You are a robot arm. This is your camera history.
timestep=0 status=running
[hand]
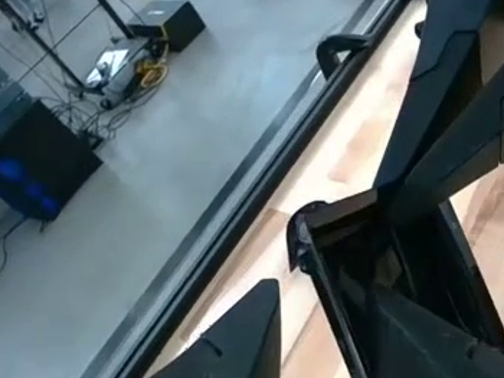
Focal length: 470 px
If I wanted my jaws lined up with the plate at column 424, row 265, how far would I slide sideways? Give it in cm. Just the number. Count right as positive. 2.9
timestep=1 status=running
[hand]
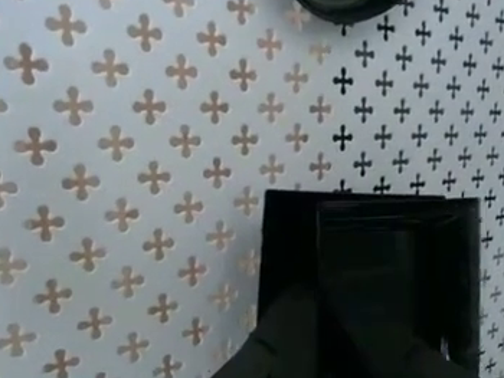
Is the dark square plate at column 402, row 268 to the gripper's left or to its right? right
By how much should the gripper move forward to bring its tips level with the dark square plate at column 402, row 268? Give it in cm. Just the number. 2.1
